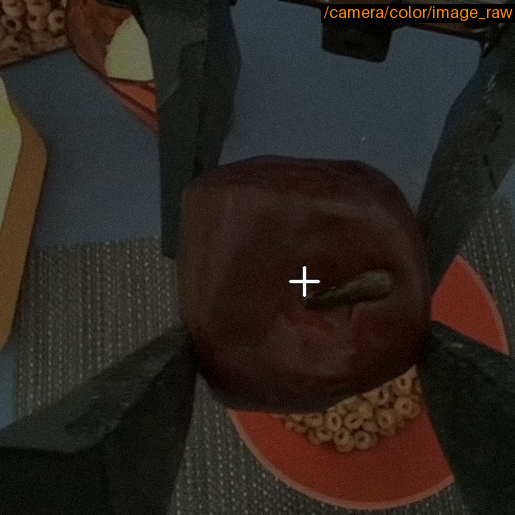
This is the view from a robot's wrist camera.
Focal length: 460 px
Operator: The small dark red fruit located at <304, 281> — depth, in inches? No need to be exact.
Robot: 4 in.
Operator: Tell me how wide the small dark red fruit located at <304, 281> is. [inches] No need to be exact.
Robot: 2 in.
